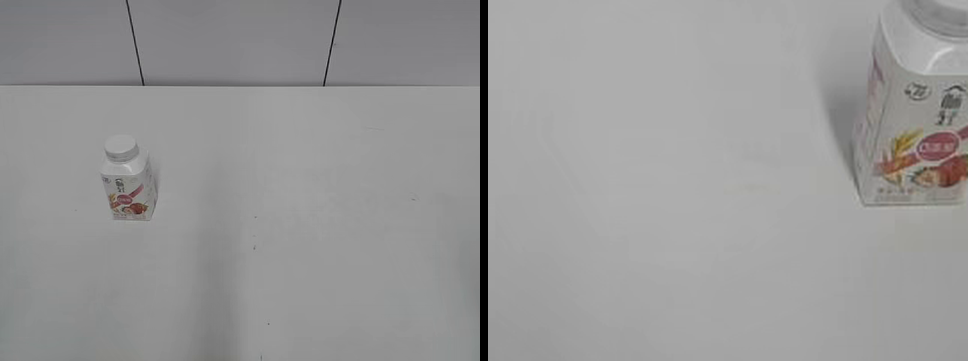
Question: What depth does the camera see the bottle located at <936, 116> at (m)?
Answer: 0.410 m

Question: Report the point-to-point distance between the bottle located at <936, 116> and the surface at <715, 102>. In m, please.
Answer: 0.142 m

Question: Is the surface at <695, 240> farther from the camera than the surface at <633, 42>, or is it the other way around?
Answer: the surface at <633, 42>

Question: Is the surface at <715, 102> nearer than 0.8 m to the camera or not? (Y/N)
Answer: Y

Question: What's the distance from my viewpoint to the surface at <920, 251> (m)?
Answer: 0.440 m

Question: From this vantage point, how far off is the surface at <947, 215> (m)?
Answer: 0.456 m

